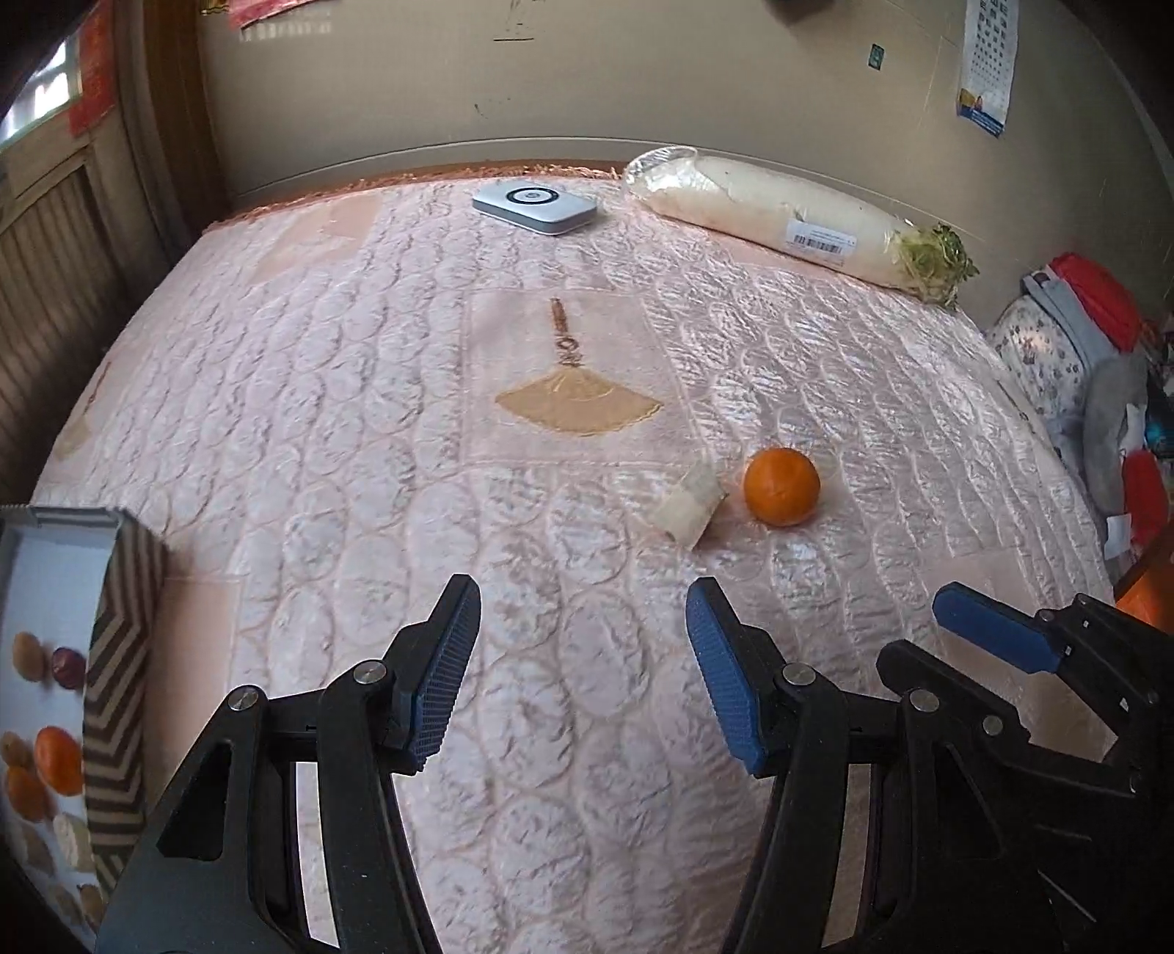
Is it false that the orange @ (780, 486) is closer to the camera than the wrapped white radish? no
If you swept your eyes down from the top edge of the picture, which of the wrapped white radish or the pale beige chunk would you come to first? the wrapped white radish
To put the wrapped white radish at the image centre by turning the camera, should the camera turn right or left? right
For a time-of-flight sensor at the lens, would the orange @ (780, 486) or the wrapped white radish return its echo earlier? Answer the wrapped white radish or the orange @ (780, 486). the orange
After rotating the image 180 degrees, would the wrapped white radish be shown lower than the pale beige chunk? yes
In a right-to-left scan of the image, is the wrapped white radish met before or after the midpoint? before
